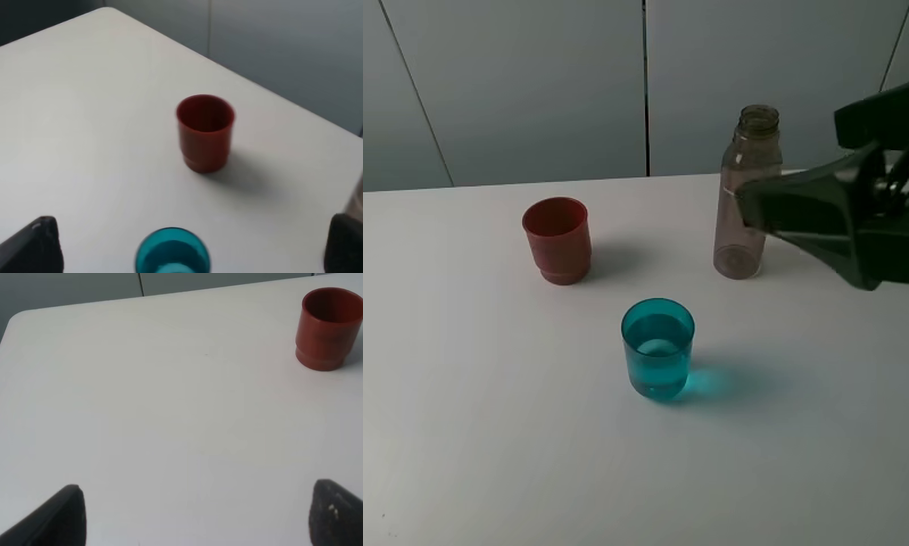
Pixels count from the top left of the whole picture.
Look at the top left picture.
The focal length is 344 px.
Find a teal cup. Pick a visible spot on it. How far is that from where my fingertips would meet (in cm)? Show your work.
Where the fingertips would meet: pixel (190, 224), depth: about 12.0 cm
Teal cup: pixel (172, 255), depth: about 36.3 cm
Ahead = object depth - fingertip depth = 36.3 - 12.0 = 24.3 cm
Right of the fingertips: about -1.4 cm
Down from the fingertips: about 9.3 cm
Distance = sqrt(ahead^2 + right^2 + down^2) = sqrt(24.3^2 + (-1.4)^2 + 9.3^2) = 26.1 cm
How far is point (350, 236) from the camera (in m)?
0.10
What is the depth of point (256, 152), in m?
0.54
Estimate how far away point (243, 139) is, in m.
0.56
